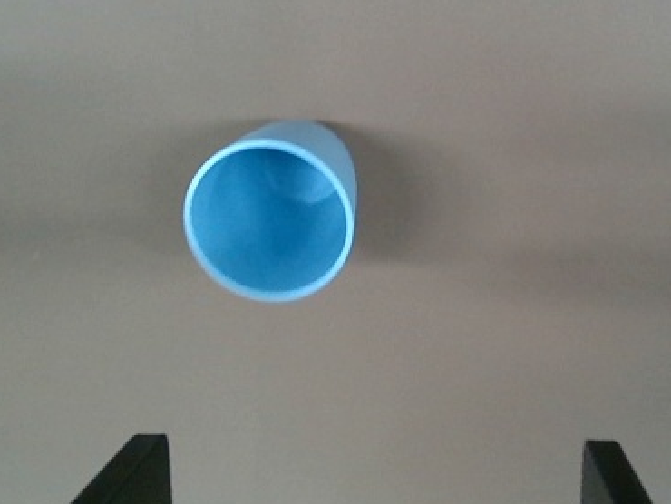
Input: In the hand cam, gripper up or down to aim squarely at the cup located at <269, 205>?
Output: Up.
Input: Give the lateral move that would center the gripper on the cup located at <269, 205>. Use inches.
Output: 3.2 inches left.
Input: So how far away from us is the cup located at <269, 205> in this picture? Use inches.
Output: Approximately 16.2 inches.
